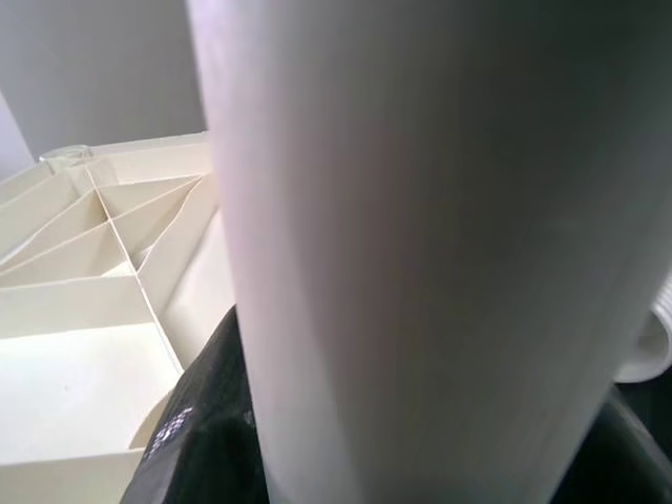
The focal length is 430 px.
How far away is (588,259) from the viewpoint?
4.8cm

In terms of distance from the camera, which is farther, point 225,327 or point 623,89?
point 225,327

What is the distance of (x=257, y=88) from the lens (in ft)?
0.15

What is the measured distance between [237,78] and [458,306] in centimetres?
3.5

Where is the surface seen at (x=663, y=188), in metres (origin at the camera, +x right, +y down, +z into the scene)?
(0.035, -0.006, 0.045)

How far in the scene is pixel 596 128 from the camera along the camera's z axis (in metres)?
0.04

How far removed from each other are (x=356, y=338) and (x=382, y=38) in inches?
1.29

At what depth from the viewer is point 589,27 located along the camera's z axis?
0.127 feet

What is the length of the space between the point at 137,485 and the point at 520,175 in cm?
6.0

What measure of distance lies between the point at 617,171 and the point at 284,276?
0.04 meters

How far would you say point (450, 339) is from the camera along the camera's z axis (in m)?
0.05

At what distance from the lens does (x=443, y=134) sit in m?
0.04

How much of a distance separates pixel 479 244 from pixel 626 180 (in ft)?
0.05

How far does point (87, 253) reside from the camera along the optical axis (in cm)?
26.2

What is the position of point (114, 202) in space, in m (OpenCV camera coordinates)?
(-0.174, -0.033, 0.337)

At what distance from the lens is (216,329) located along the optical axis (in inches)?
2.99

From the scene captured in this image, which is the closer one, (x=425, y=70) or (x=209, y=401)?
(x=425, y=70)

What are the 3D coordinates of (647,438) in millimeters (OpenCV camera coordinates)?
(44, 28, 60)

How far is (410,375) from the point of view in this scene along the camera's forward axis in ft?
0.17
